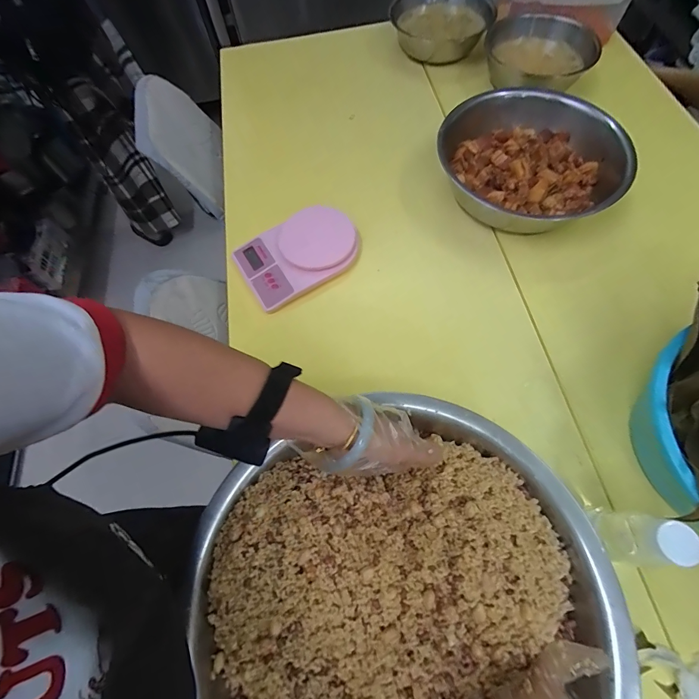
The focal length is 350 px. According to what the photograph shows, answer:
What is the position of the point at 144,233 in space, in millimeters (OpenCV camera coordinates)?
(-1010, -572, 1750)

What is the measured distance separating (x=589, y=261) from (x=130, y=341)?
0.70 m

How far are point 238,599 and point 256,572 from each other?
0.099 ft

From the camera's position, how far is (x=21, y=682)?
155 millimetres

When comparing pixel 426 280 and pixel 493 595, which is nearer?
pixel 493 595

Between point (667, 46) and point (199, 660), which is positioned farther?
point (667, 46)

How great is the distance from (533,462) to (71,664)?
39.2 centimetres

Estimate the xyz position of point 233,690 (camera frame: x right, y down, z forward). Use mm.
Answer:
(-115, 336, 349)

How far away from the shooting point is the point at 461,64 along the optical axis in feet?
2.98

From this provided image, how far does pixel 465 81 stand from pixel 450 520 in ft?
3.45

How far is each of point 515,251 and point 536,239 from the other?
0.149 ft

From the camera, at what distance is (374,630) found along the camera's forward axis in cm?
32.1

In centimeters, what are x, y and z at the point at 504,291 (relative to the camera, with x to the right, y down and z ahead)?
(27.3, -10.2, 62.4)

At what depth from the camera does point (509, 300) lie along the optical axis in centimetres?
61.8

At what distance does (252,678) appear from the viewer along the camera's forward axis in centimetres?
32.9

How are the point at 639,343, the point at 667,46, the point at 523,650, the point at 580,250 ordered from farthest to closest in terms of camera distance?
the point at 667,46, the point at 580,250, the point at 639,343, the point at 523,650

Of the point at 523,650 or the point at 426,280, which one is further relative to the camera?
the point at 426,280

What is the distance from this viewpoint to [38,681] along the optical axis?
0.523 ft

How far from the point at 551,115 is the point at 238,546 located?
0.86 metres

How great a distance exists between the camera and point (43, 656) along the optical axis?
16.2 centimetres

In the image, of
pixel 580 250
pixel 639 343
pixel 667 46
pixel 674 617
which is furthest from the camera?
pixel 667 46

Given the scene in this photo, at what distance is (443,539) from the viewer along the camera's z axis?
1.171ft

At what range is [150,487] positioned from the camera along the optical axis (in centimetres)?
59.4
